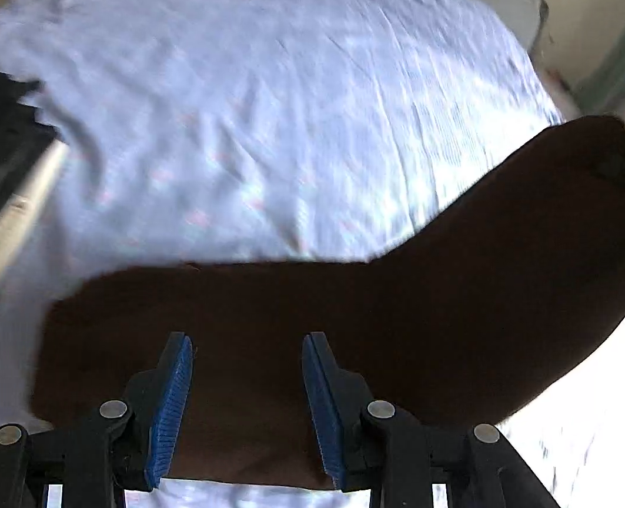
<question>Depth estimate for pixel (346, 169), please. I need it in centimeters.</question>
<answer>approx. 42.1 centimeters</answer>
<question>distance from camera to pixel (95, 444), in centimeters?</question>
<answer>approx. 5.6 centimeters</answer>
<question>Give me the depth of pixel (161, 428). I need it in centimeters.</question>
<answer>approx. 7.0 centimeters</answer>
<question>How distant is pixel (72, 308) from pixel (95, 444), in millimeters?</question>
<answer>approx. 242 millimeters</answer>
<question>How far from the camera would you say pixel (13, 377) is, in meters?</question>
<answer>approx. 0.205 meters</answer>
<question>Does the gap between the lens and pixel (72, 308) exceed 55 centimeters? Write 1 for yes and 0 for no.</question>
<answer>0</answer>
